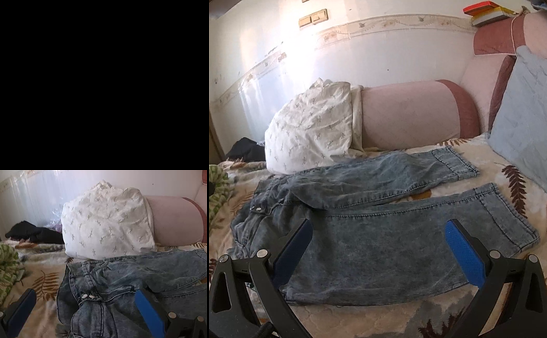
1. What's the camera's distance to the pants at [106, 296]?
I'd estimate 27.0 centimetres.
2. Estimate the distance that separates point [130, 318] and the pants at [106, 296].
Roughly 8.2 centimetres in a straight line.
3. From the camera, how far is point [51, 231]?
I'd estimate 54.2 centimetres.
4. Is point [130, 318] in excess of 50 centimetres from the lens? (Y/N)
N.
